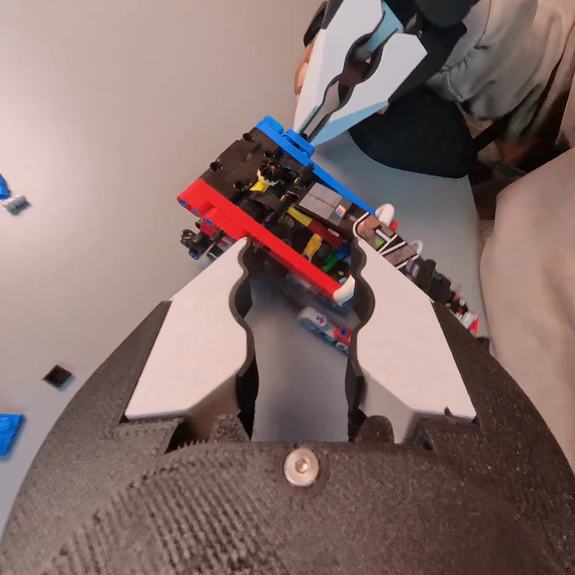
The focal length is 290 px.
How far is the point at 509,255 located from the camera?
26.9cm

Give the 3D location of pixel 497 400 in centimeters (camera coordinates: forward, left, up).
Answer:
(6.4, -4.7, -2.5)

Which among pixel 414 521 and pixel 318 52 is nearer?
pixel 414 521

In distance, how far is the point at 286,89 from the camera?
264 mm

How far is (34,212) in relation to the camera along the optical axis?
0.165 meters

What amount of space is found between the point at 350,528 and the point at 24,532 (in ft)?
0.167

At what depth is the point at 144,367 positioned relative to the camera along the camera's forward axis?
7.5cm

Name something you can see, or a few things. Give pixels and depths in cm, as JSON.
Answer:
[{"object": "red beam", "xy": [276, 247], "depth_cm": 15.6}]

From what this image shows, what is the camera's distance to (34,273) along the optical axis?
0.518 ft

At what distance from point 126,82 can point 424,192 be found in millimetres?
282

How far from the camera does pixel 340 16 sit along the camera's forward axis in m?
0.165

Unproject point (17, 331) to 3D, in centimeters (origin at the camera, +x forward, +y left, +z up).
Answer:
(15.0, 12.8, -2.0)

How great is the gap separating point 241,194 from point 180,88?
0.437ft

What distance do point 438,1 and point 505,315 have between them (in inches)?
9.98

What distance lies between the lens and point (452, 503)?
4.7 cm

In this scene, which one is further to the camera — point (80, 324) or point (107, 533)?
point (80, 324)

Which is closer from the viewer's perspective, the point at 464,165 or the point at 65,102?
the point at 65,102

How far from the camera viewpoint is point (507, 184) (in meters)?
0.344
